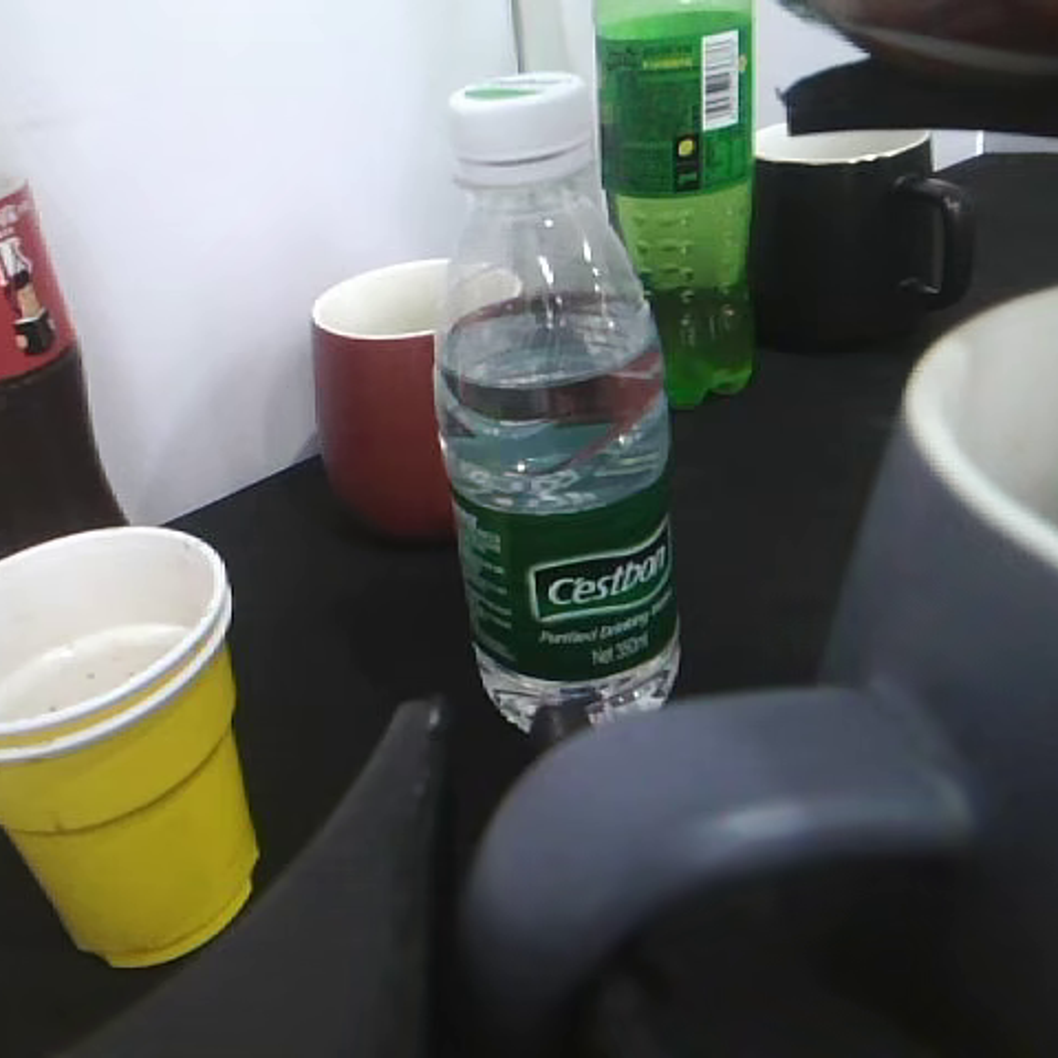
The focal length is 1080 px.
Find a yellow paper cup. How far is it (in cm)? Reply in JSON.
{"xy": [93, 752], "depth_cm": 21.2}
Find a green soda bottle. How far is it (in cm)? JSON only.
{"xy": [675, 179], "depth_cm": 41.6}
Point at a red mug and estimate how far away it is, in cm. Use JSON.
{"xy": [380, 397], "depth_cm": 36.3}
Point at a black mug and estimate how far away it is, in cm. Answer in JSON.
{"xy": [851, 221], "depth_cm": 46.3}
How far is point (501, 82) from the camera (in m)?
0.241
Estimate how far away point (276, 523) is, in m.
0.417
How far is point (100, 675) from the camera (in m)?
0.267
